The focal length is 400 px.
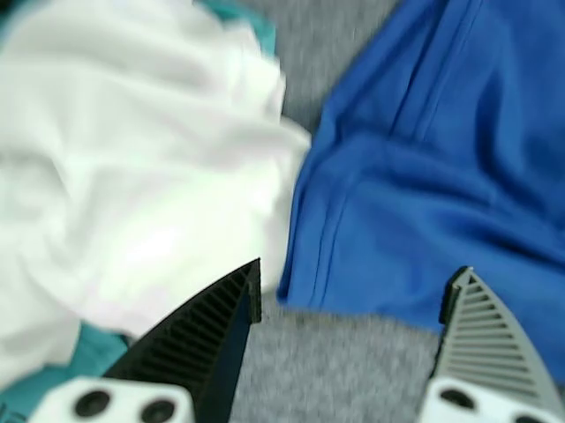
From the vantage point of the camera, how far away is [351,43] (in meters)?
0.204

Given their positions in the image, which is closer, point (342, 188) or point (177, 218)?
point (177, 218)

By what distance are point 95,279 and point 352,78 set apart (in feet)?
0.499

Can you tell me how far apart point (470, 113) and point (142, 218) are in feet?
0.556

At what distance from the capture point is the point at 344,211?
0.195m

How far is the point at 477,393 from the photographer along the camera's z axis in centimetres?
7.3

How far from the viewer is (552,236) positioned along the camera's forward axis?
0.204m

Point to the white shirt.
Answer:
[132,176]

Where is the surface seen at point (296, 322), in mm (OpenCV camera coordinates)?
(8, 62, 222)

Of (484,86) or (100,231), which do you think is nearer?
(100,231)

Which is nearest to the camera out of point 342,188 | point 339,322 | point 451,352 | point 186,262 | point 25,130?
point 451,352

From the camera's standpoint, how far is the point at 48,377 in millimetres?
192

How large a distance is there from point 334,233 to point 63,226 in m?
0.117

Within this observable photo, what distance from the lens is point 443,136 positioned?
208mm

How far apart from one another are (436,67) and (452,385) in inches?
6.86

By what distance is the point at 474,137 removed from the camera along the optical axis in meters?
0.209

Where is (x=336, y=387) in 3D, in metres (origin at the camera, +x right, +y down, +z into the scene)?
(0.031, 0.100, 0.227)

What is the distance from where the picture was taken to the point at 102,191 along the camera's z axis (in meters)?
0.152
